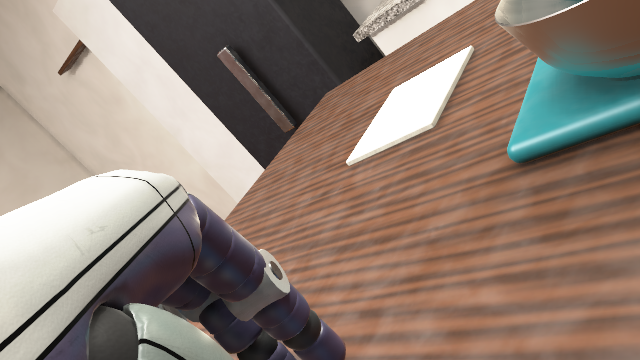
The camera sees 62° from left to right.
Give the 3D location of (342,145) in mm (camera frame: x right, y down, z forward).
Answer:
(47, -72, 1116)

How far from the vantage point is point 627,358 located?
0.326m

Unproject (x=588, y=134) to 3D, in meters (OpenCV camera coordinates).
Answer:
(0.258, -0.044, 0.511)

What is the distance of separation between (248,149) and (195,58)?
21.69 inches

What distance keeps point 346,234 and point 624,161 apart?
0.378 meters

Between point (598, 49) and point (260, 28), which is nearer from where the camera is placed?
point (598, 49)

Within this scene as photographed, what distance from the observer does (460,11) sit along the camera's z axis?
131.9 cm

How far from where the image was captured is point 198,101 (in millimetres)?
3402

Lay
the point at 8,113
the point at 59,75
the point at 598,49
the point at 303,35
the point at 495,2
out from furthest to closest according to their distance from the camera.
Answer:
the point at 8,113
the point at 59,75
the point at 303,35
the point at 495,2
the point at 598,49

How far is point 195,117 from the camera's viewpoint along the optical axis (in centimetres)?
352.0

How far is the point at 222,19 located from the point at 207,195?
86.62 inches

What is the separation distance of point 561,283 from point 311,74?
2.007 meters

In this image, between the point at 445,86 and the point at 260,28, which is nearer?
the point at 445,86

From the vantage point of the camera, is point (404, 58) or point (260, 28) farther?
point (260, 28)

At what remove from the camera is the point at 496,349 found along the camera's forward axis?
40.2 cm

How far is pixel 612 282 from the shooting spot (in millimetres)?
377

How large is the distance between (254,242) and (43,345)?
961 millimetres

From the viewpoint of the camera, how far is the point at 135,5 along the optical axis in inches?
99.53

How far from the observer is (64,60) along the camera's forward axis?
399.3cm

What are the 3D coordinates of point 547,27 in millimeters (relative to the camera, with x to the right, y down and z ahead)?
(197, -132, 460)

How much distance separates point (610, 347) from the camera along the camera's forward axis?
1.112 feet

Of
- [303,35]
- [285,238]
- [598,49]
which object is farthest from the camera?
[303,35]

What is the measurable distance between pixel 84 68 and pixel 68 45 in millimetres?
190
